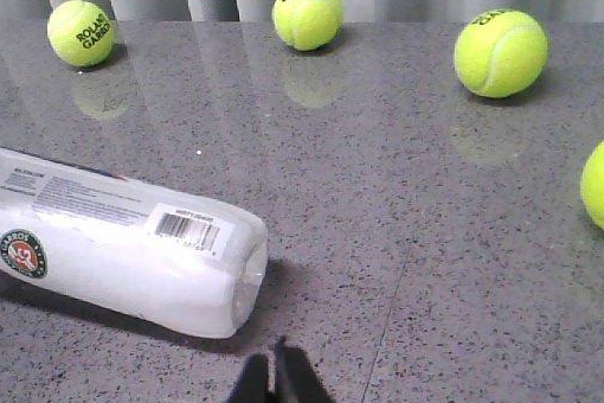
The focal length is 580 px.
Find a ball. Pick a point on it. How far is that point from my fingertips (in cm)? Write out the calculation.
Where the fingertips would meet: at (277, 394), depth ≈ 11.7 cm
Ball: at (501, 46), depth ≈ 41.7 cm
Forward = object depth - fingertip depth = 41.7 - 11.7 = 30.0 cm
Right of the fingertips ≈ 16.2 cm
Down from the fingertips ≈ -16.7 cm
Distance = sqrt(forward^2 + right^2 + down^2) = sqrt(30.0^2 + 16.2^2 + (-16.7)^2) = 38.0 cm
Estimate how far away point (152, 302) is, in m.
0.28
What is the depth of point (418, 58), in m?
0.53
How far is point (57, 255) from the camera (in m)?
0.30
